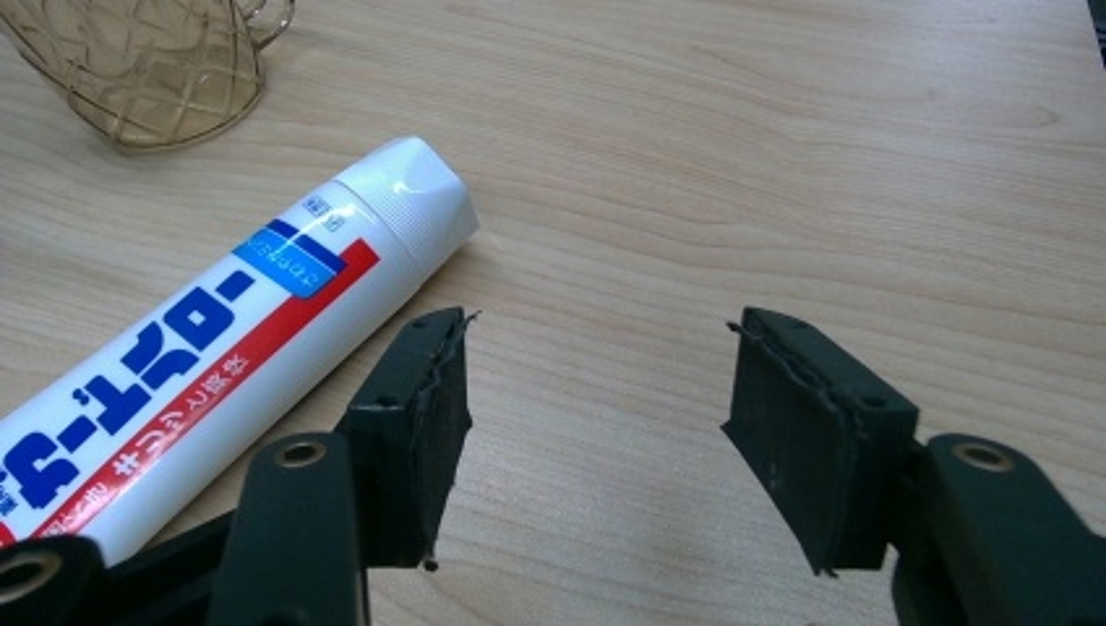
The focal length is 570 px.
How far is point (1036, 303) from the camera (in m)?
0.17
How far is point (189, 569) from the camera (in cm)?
6.4
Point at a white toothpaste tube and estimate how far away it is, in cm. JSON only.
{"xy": [131, 431], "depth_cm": 12.9}
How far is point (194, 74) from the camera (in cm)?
20.6
